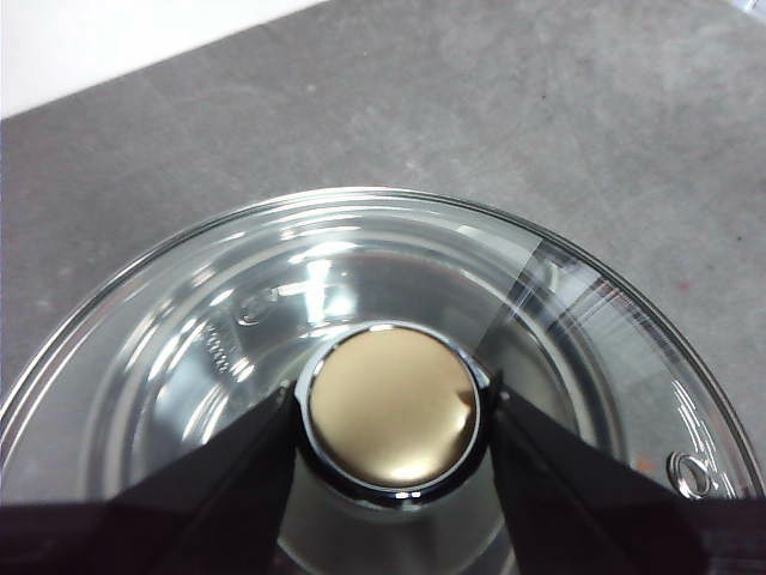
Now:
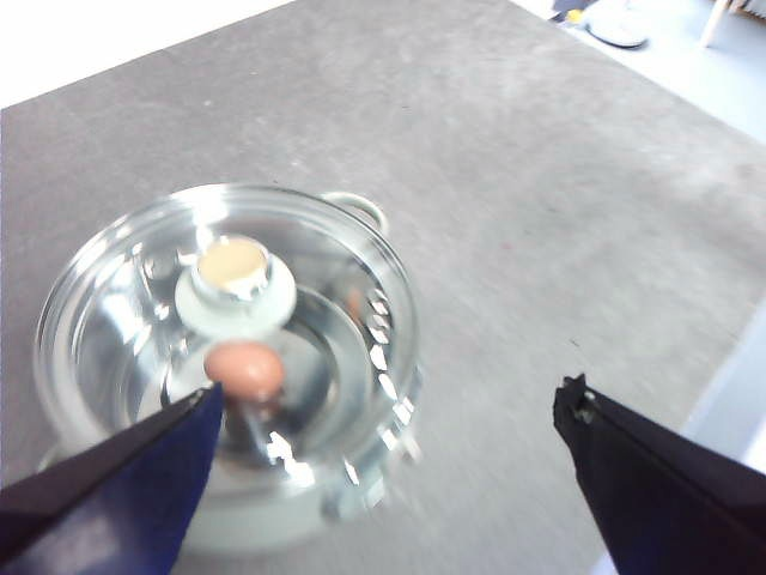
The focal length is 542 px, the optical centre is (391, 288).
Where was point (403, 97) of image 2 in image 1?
[541, 85]
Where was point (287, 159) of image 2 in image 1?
[402, 159]
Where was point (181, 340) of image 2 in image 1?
hidden
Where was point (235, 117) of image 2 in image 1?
[341, 107]
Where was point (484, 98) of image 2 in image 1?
[641, 89]
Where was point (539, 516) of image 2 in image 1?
out of view
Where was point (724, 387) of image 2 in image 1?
out of view
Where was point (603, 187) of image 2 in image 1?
out of view
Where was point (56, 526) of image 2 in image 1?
on the gripper
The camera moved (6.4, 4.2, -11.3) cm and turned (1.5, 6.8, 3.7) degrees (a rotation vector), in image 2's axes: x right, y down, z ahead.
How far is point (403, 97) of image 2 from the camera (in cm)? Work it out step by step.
Match in image 1: (541, 85)
Lens distortion: small
Corrected for the turn = (541, 85) rotated by (-1.5, -6.8, -3.7) degrees = (460, 99)
Disparity in x = 460 - 403 = 57 px
Pixels from centre = 460 - 391 = 69 px
Depth = (focal length × move right - pixels from centre × move ahead) / disparity = (542 × 6.4 - 69 × (-11.3)) / 57 = (3468.8 - (-779.7)) / 57 = 4248.5 / 57 = 74.5 cm
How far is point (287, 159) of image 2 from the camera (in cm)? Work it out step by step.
Match in image 1: (402, 159)
Lens distortion: small
Corrected for the turn = (402, 159) rotated by (-1.5, -6.8, -3.7) degrees = (330, 175)
Disparity in x = 330 - 287 = 43 px
Pixels from centre = 330 - 391 = -61 px
Depth = (focal length × move right - pixels from centre × move ahead) / disparity = (542 × 6.4 - (-61) × (-11.3)) / 43 = (3468.8 - 689.3) / 43 = 2779.5 / 43 = 64.6 cm
